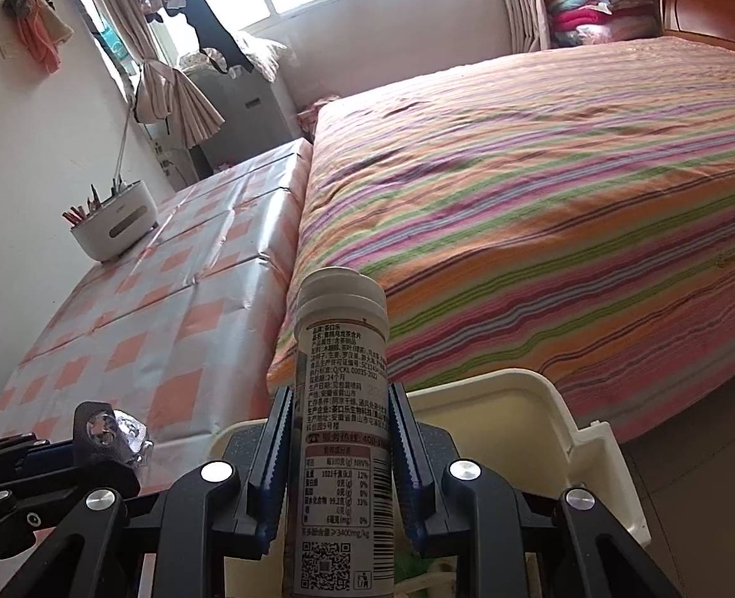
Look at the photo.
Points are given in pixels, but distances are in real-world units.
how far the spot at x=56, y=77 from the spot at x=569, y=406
1735 millimeters
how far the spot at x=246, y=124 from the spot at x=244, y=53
466 millimeters
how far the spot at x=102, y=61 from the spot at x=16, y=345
1357 millimeters
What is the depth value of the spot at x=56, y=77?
898 millimeters
